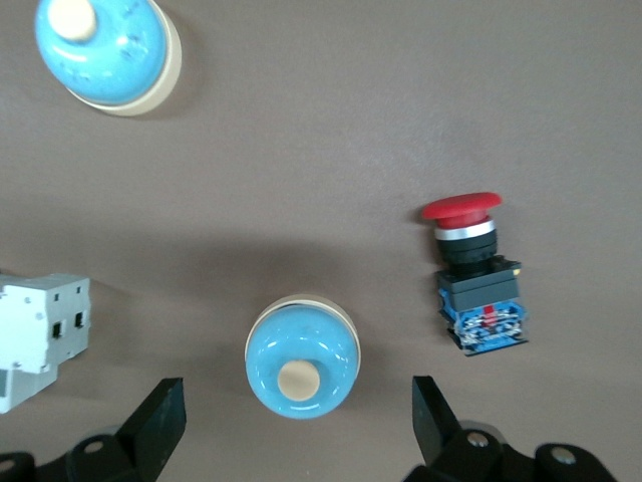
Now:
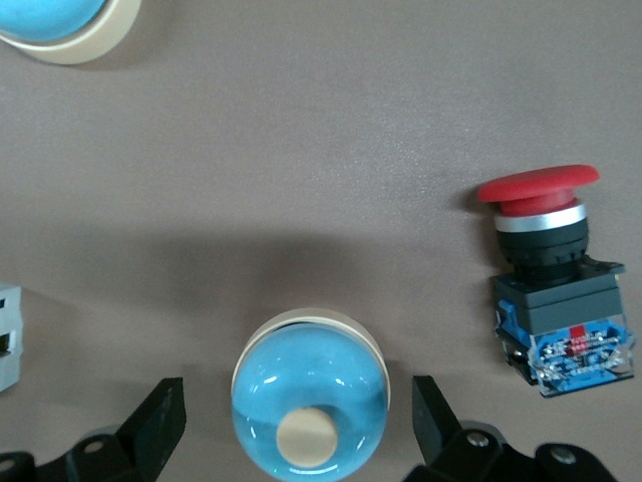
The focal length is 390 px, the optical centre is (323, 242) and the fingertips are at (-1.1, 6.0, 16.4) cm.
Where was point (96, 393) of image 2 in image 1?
[145, 357]
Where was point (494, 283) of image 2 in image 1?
[437, 276]
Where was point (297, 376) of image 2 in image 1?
[292, 341]
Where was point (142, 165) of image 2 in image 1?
[180, 189]
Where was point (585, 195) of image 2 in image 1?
[502, 212]
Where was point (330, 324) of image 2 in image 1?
[317, 305]
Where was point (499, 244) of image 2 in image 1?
[438, 248]
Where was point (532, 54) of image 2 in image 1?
[465, 110]
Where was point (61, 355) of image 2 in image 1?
[119, 329]
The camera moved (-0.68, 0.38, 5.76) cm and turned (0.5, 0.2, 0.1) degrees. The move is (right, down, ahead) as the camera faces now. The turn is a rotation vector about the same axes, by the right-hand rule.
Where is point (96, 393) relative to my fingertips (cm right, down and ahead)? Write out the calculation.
In image 1: (145, 357)
Lens distortion: small
Without the rotation = (145, 357) rotated by (-0.5, -0.2, -0.1) degrees = (143, 361)
Shift in x = 143 - 96 = 47 px
Pixels from centre = 143 - 323 = -180 px
Depth = (focal length * move right - pixels from centre * move ahead) / shift = (390 * (-0.68) - (-180) * 5.76) / 47 = (-265.2 - (-1036.8)) / 47 = 771.6 / 47 = 16.4 cm
Right of the camera = (x - centre x) * depth / focal length = (96 - 323) * 16.4 / 390 = -9.5 cm
Down from the camera = (y - centre y) * depth / focal length = (393 - 242) * 16.4 / 390 = 6.3 cm
Offset = (right, down, depth) - fingertips = (-9.5, 6.3, 16.4) - (-1.1, 6.0, 16.4) = (-8.4, 0.3, 0.0) cm
Between the fingers? no
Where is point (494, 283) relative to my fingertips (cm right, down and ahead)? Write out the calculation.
In image 1: (437, 276)
Lens distortion: small
Without the rotation = (437, 276) rotated by (-0.5, -0.2, -0.1) degrees = (436, 279)
Shift in x = 436 - 494 = -58 px
Pixels from centre = 436 - 323 = 113 px
Depth = (focal length * move right - pixels from centre * move ahead) / shift = (390 * (-0.68) - 113 * 5.76) / (-58) = (-265.2 - 650.88) / (-58) = -916.08 / (-58) = 15.8 cm
Right of the camera = (x - centre x) * depth / focal length = (494 - 323) * 15.8 / 390 = 6.9 cm
Down from the camera = (y - centre y) * depth / focal length = (283 - 242) * 15.8 / 390 = 1.7 cm
Offset = (right, down, depth) - fingertips = (6.9, 1.7, 15.8) - (-1.1, 6.0, 16.4) = (8.0, -4.3, -0.6) cm
Between the fingers? no
